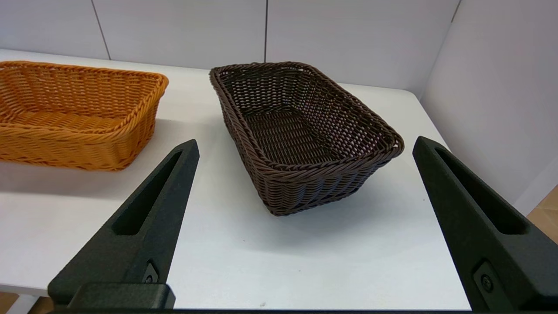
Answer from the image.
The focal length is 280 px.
proximity winner the surface at (x=367, y=155) vs the dark brown basket near (x=301, y=131): the surface at (x=367, y=155)
the surface at (x=151, y=25) depth: 619 mm
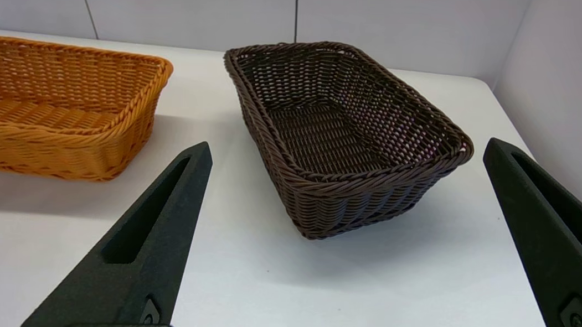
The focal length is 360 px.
proximity winner the surface at (x=265, y=8) vs the surface at (x=26, y=66): the surface at (x=26, y=66)
the dark basket near (x=341, y=130) depth: 470 mm
